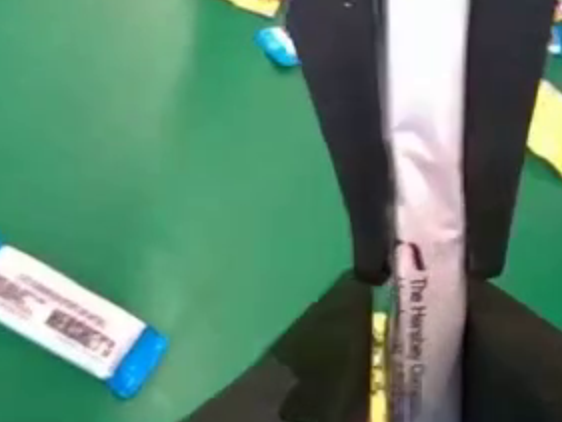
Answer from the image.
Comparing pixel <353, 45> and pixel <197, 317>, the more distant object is pixel <197, 317>.
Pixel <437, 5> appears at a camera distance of 2.9 inches.
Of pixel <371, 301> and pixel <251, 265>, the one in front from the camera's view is pixel <371, 301>.
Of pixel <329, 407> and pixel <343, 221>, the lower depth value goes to pixel <329, 407>.
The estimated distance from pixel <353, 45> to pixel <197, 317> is 10.1 inches.
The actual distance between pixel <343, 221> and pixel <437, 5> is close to 11.8 inches.
